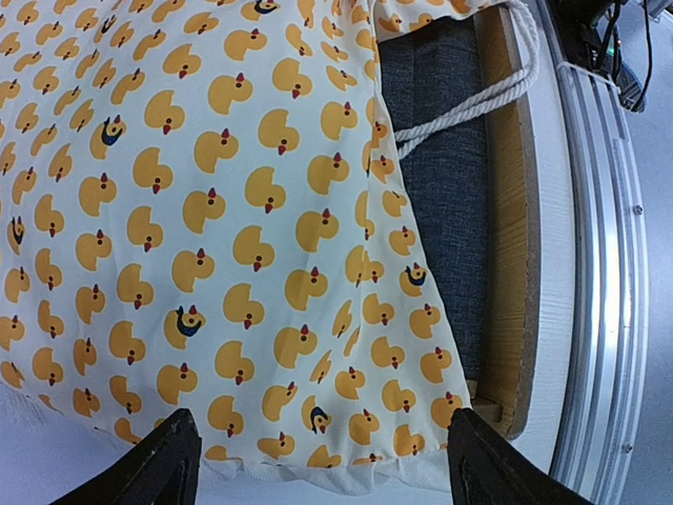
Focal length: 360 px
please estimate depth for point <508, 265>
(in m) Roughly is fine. Depth: 0.17 m.
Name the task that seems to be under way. Arranging a patterned cloth
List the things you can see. A duck-print cloth, a white rope, a wooden frame, dark blue-grey fabric, a metal rail, some cables and black gripper fingers are in view.
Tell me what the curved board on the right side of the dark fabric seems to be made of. It seems to be made of wood.
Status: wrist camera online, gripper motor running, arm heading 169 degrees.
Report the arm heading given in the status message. 169 degrees
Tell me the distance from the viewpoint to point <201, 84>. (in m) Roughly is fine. I'd say 0.12 m.
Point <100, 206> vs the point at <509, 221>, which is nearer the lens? That's point <100, 206>.
